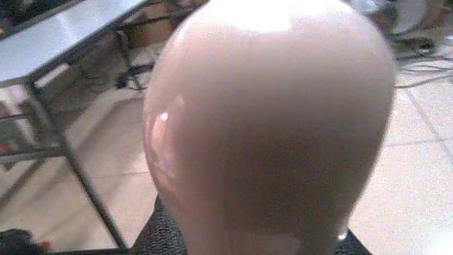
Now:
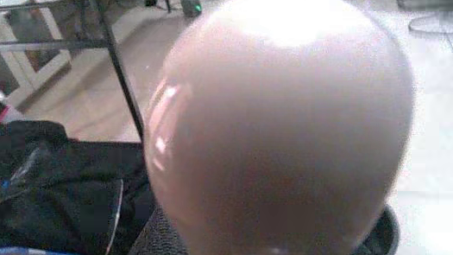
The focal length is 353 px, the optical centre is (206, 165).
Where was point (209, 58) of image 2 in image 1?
moved
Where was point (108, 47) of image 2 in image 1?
[64, 154]
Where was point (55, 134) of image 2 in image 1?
[19, 248]
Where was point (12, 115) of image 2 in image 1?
out of view
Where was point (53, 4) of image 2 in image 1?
[9, 116]
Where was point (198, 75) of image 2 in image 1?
moved
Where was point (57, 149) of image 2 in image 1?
out of view
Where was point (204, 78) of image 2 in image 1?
moved
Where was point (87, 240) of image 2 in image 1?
out of view
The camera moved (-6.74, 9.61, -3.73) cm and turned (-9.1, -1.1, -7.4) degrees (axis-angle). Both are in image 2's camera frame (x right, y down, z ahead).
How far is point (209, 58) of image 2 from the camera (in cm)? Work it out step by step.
In image 1: it moved, so can't triangulate
Depth ≈ 5.3 cm
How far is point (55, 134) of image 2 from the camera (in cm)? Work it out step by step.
In image 1: (19, 248)
Lens distortion: small
With the camera's turn undone = (19, 248) rotated by (9.1, 1.1, 7.4) degrees = (26, 167)
Disparity in y = 167 - 134 = 33 px
Pixels from centre = 167 - 165 = 2 px
Depth = (focal length · move down - pixels from centre · move ahead) / disparity = (353 · 9.61 - 2 · (-3.73)) / 33 = (3392.33 - (-7.46)) / 33 = 3399.79 / 33 = 103.0 cm
